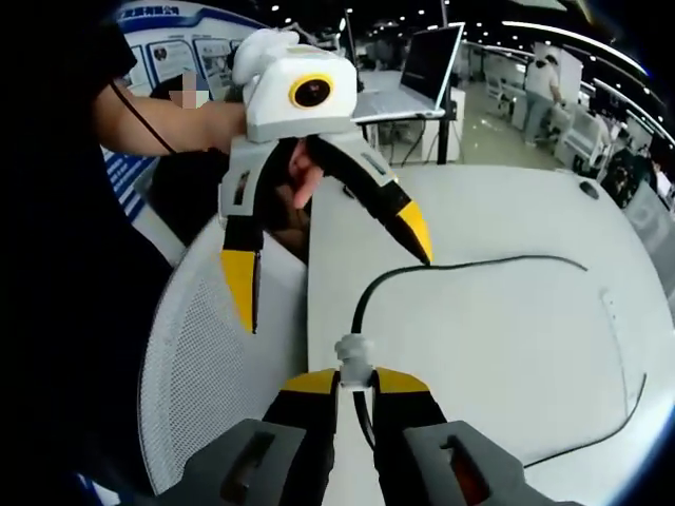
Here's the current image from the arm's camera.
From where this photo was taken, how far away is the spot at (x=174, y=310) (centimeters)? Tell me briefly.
Looks like 18.4 centimetres.

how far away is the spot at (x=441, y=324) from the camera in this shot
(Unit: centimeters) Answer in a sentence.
It's roughly 27.7 centimetres from the lens.

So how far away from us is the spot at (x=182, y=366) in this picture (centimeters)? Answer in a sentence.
It's about 17.1 centimetres away.

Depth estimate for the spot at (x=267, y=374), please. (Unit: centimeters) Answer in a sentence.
The depth is 25.1 centimetres.

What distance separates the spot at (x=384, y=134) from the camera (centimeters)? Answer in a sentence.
I'd estimate 211.6 centimetres.

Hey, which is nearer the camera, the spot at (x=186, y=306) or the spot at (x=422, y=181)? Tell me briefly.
Should be the spot at (x=186, y=306).

